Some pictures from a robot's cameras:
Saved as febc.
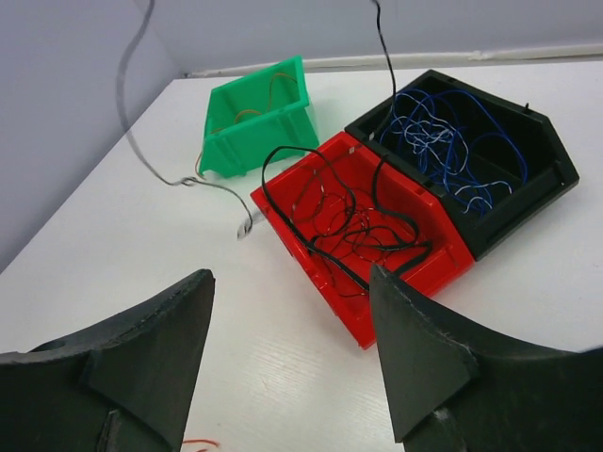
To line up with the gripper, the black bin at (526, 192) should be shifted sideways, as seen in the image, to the left.
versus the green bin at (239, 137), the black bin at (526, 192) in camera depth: closer
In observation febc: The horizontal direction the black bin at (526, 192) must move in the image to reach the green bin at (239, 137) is left.
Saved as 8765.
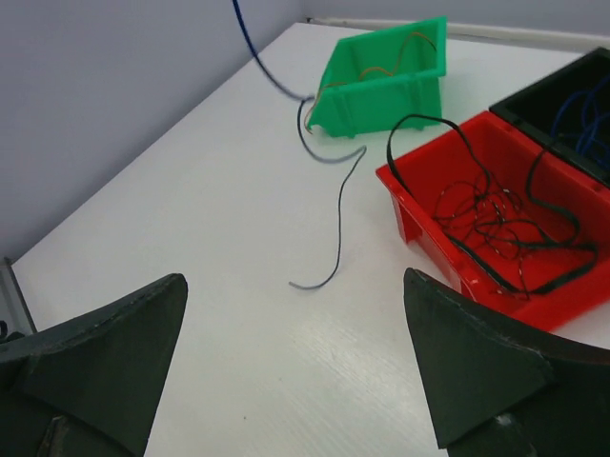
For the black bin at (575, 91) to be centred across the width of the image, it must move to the left.
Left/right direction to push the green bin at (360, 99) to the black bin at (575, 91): right.
